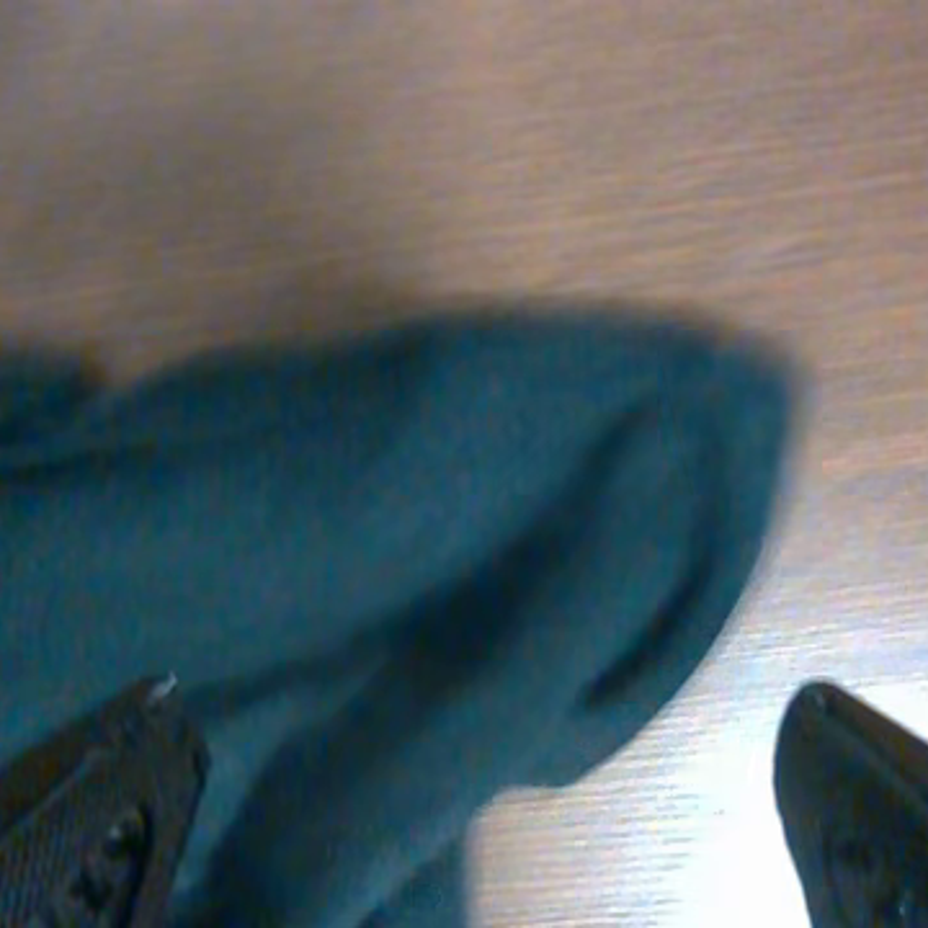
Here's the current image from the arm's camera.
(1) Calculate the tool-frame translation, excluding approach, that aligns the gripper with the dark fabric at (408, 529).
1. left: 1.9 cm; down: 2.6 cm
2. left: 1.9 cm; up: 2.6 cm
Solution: 1.
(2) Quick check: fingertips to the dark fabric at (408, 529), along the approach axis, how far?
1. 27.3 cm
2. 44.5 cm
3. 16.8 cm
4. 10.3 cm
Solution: 4.
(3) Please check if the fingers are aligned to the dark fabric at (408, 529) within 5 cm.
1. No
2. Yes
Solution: 2.
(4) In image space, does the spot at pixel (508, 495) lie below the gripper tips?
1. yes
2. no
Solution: 2.
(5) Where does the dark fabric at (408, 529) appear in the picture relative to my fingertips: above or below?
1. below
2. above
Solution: 2.
